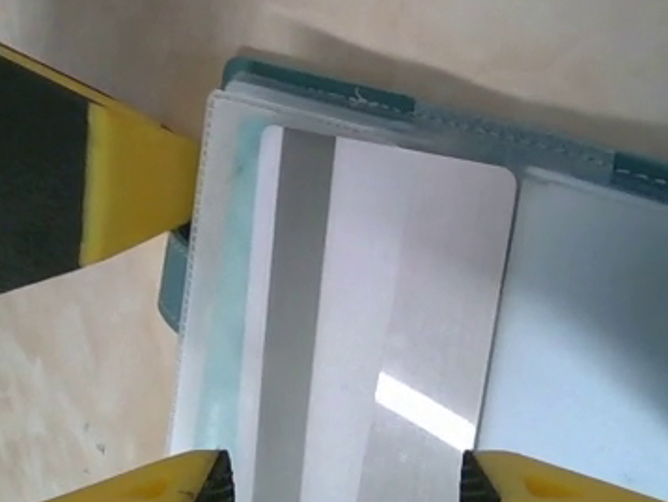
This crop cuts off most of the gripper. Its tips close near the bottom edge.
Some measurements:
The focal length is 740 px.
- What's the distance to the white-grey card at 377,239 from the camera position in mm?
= 136
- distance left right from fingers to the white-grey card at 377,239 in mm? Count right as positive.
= 6
